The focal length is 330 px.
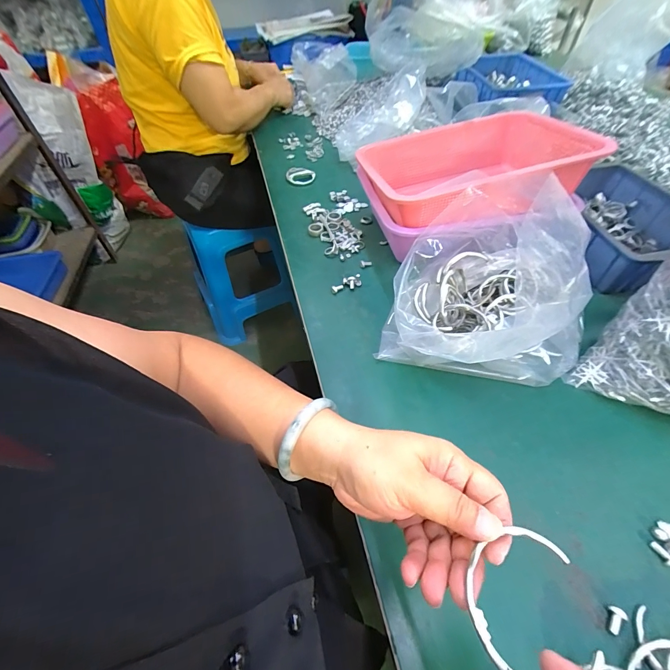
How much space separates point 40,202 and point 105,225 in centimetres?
23.0

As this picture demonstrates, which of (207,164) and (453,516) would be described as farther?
(207,164)

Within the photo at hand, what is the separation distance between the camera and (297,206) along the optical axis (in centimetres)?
62.6

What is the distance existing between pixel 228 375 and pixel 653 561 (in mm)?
390

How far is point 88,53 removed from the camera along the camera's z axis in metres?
1.80

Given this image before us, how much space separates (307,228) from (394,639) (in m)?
0.53

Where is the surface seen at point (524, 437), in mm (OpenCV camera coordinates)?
(199, 108, 343)

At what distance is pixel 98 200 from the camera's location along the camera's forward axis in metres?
1.43

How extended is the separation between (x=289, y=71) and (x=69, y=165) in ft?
3.06

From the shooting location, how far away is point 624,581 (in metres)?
0.26

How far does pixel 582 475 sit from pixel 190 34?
0.94 m

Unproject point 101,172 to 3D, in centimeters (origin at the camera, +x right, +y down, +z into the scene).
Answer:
(-111.3, -77.5, 155.4)

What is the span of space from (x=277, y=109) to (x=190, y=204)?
34.5 cm

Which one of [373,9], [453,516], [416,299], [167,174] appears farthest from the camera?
[373,9]

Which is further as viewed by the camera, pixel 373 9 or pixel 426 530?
pixel 373 9

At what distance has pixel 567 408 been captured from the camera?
36.0 centimetres

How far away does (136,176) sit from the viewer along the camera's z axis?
162.2 cm

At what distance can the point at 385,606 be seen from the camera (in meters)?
0.26

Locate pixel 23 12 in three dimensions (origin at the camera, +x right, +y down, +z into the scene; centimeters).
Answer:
(-154.0, -159.7, 161.6)

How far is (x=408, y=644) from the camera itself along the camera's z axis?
242 mm

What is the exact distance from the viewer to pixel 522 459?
329mm

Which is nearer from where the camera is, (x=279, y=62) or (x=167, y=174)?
(x=167, y=174)

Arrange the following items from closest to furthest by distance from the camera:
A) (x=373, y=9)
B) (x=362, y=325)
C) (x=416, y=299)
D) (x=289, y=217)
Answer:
(x=416, y=299) < (x=362, y=325) < (x=289, y=217) < (x=373, y=9)
